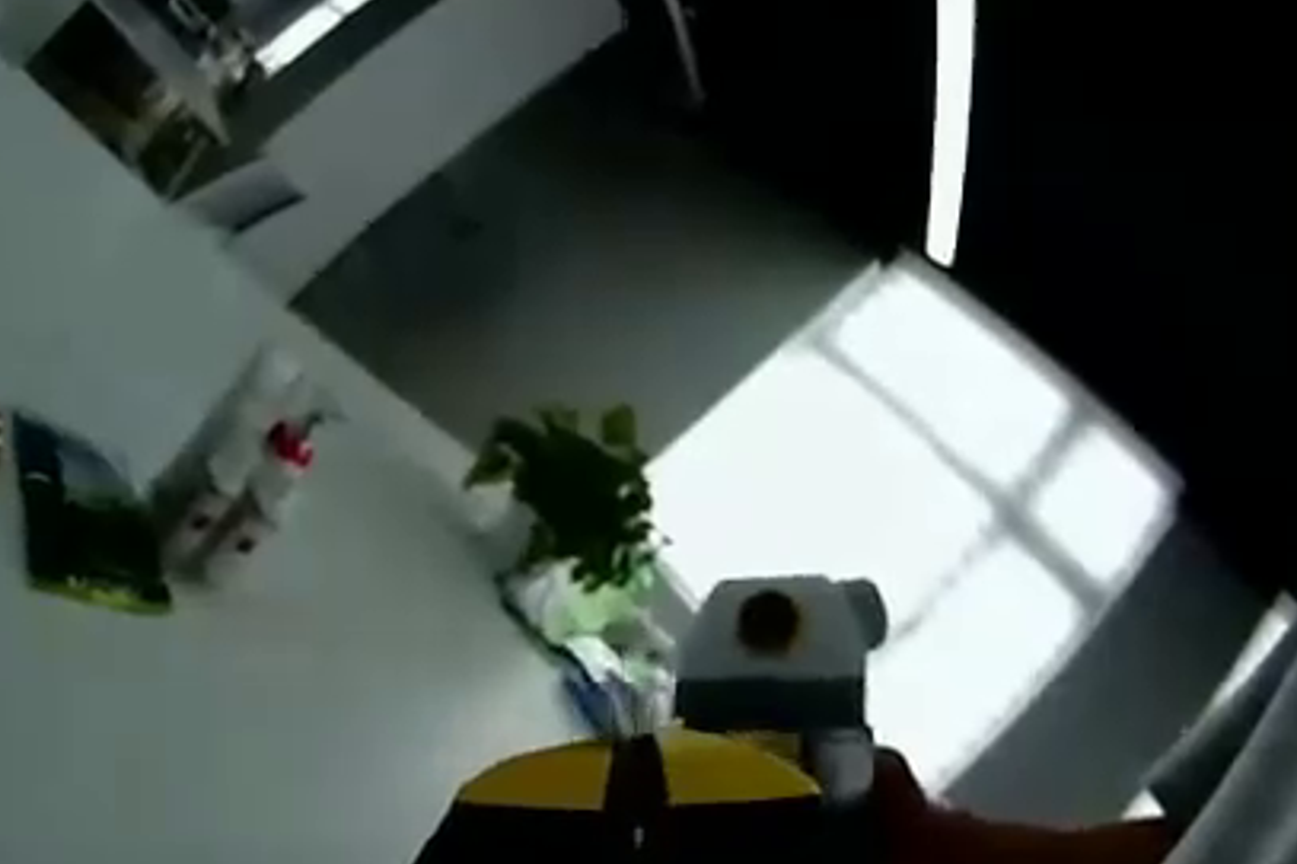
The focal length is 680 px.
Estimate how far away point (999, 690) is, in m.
2.125
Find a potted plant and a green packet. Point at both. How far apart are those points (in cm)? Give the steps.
Potted plant: at (607, 537), depth ≈ 123.6 cm
Green packet: at (90, 546), depth ≈ 32.2 cm
Difference across the image ≈ 31.8 cm
Depth difference = 123.6 - 32.2 = 91.4 cm
Straight-line distance = √(difference across the image² + depth difference²) = √(31.8² + 91.4²) = 96.8 cm
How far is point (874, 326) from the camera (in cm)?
283.7
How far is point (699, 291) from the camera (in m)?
3.082
